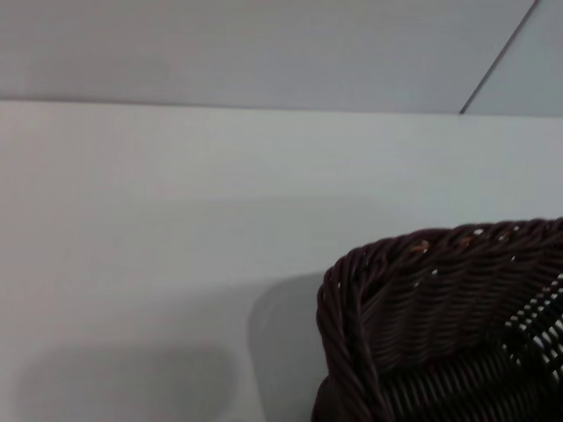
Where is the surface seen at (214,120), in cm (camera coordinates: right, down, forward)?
(-4.7, -7.2, 41.4)

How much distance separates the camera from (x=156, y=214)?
346 mm

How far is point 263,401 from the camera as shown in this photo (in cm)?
28.6

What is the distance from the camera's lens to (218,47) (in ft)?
1.22

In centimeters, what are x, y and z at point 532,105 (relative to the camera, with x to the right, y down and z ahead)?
(24.0, -10.1, 50.6)

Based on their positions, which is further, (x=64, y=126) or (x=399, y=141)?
(x=399, y=141)

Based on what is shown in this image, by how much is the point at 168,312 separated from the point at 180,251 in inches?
1.69

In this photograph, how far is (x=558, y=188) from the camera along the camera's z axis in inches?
18.07

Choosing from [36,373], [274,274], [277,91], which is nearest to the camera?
[36,373]

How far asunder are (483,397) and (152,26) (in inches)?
12.00

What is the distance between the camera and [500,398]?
31.6 centimetres

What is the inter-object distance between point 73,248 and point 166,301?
65mm

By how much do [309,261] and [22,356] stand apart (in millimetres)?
173

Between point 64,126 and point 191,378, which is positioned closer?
point 191,378

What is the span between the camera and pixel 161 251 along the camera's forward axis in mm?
329

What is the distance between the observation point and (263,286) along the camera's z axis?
33.0 cm

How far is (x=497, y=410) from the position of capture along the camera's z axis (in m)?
0.31

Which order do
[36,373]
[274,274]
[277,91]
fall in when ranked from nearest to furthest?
[36,373]
[274,274]
[277,91]

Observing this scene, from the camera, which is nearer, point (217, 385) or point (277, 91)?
point (217, 385)

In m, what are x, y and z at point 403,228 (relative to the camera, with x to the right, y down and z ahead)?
(0.092, 0.011, 0.388)

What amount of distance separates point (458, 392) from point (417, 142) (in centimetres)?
21.6

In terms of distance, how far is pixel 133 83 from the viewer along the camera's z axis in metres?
0.38

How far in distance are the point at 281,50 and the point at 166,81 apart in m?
0.09
